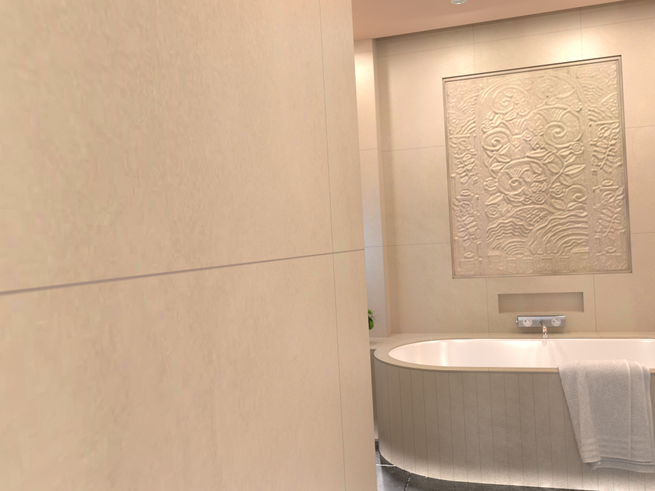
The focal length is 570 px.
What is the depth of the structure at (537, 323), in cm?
347.3
